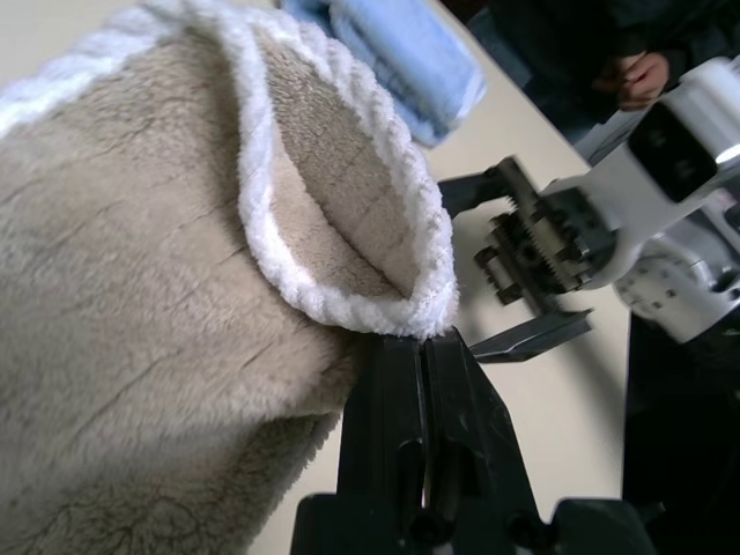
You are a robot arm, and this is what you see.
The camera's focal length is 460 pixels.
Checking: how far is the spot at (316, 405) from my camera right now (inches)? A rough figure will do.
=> 6
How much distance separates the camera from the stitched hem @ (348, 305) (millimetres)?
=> 157
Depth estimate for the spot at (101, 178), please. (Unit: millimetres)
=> 160
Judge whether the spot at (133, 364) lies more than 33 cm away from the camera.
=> No.
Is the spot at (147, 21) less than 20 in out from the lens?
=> Yes.
